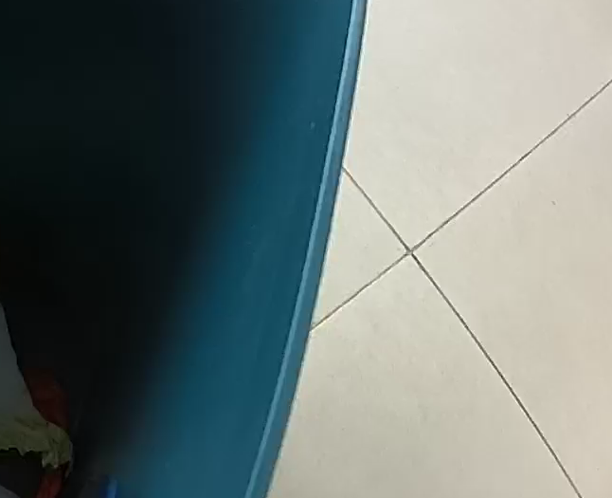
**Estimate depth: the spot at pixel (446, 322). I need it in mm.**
468

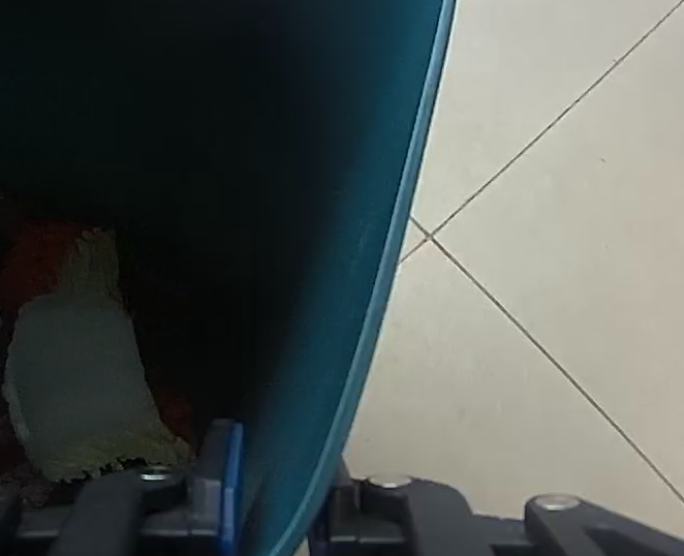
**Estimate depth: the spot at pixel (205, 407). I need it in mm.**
359

